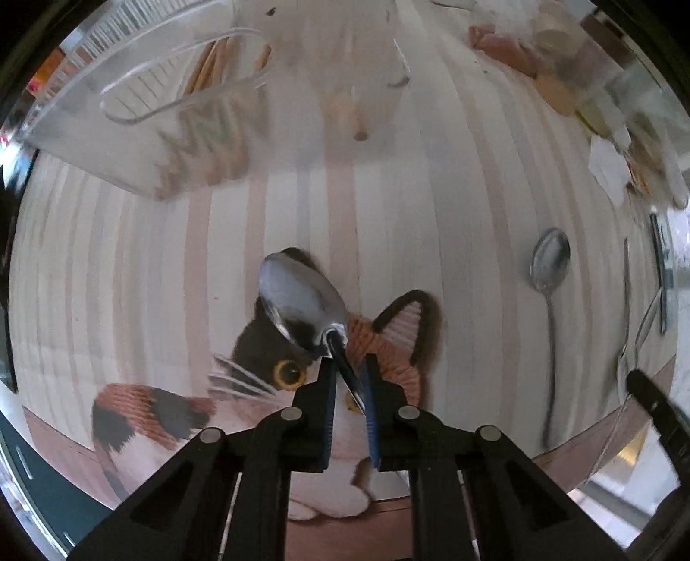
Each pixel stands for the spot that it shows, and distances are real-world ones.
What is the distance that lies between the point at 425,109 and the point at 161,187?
19.1 cm

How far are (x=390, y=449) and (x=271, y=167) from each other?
0.154m

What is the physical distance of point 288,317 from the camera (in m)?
0.121

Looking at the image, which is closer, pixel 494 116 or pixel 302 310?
pixel 302 310

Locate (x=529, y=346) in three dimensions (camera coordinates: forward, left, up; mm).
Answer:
(139, -116, -34)

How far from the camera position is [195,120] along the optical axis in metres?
0.141

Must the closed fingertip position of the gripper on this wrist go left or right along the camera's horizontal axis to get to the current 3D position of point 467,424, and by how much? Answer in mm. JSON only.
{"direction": "right", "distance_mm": 73}

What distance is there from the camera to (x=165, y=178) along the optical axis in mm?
138

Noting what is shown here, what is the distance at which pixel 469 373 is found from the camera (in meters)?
0.137

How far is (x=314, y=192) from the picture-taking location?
14.1 cm

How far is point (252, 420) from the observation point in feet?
0.431

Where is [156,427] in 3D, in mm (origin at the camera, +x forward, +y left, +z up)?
(127, 131, -91)

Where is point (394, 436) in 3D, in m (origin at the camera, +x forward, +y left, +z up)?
(0.072, -0.014, -0.044)

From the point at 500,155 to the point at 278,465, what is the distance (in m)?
0.211

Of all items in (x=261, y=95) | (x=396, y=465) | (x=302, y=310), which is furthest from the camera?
(x=261, y=95)

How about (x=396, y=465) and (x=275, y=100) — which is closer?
(x=396, y=465)

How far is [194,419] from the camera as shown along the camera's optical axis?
0.425ft

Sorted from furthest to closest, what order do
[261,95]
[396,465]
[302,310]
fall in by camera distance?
[261,95], [302,310], [396,465]

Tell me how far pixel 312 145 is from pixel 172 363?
6.23 inches

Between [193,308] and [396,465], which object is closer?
[396,465]

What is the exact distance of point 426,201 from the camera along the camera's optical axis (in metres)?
0.142

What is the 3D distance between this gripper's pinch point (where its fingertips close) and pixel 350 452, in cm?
5.6

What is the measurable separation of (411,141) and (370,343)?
126mm

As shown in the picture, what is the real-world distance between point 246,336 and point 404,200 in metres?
0.117

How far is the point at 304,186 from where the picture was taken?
0.462 ft

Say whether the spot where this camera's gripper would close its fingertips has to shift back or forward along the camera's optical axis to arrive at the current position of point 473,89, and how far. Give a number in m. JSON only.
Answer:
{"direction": "forward", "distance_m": 0.020}

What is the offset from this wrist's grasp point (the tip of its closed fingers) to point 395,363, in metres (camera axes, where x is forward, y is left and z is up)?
(0.005, -0.025, -0.002)
